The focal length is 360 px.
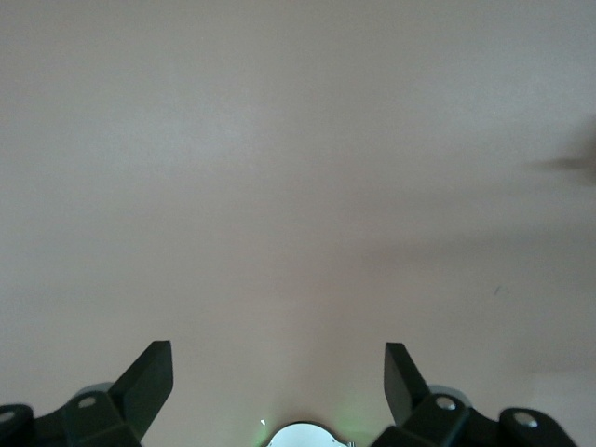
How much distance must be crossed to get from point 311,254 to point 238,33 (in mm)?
391

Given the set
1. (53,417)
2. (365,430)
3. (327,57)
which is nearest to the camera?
(53,417)

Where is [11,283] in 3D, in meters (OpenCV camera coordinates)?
(-0.551, 0.107, 0.681)

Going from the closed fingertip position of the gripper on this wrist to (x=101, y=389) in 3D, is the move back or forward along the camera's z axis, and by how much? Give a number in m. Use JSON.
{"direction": "back", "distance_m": 0.044}

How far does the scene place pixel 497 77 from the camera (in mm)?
584

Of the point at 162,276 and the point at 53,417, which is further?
the point at 162,276

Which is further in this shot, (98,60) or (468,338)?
(468,338)

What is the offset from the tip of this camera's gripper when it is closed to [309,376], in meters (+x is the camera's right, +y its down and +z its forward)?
(0.027, 0.227, 0.533)

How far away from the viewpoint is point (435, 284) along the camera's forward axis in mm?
654

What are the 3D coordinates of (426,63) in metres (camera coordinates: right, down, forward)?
(0.204, -0.267, 0.584)

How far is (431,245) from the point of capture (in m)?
0.640

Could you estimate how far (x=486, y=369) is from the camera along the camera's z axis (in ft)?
2.238

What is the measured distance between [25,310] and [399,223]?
2.383ft

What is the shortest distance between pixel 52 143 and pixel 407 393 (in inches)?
28.52

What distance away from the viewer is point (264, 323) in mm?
679

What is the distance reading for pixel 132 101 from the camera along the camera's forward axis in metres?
0.610

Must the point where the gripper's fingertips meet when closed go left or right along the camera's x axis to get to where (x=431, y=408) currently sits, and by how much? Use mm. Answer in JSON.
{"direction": "right", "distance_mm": 48}

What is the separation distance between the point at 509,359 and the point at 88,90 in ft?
2.953

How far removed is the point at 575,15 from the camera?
1.849ft

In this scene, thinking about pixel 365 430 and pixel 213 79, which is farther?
pixel 365 430

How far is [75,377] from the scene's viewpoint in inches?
28.18

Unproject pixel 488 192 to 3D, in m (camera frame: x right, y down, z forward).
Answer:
(0.323, -0.061, 0.619)

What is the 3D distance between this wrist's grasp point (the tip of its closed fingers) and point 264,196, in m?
0.487

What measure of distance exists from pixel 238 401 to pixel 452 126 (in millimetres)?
648

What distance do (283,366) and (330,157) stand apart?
404mm

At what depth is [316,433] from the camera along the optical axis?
2.310 ft

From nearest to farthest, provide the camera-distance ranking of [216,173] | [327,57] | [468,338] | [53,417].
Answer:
1. [53,417]
2. [327,57]
3. [216,173]
4. [468,338]
